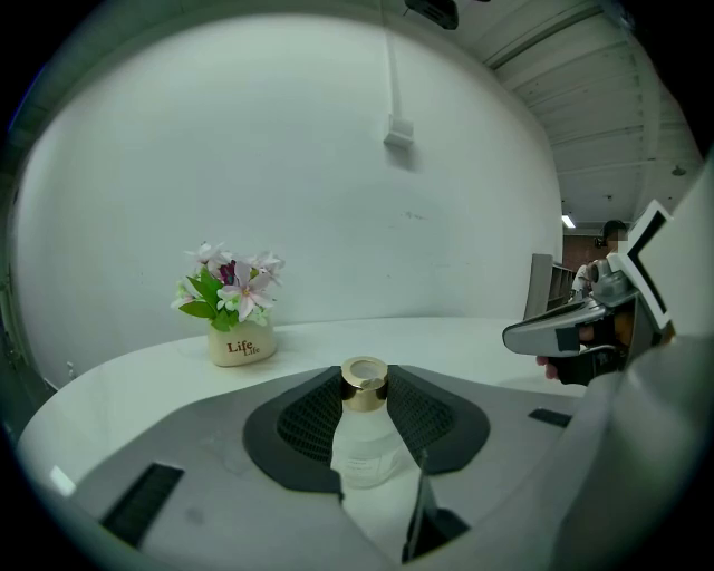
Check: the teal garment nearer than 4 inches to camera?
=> This image doesn't seem to have a teal garment in it.
Judging from the image, how far is point [308, 350] from point [230, 354]? Tell me briefly.
=> Around 5 inches.
At what distance from the camera does the pot appear? Tell me briefly.
=> Looks like 9 inches.
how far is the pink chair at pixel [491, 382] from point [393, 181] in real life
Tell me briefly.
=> No pink chair in view, so I can't say.
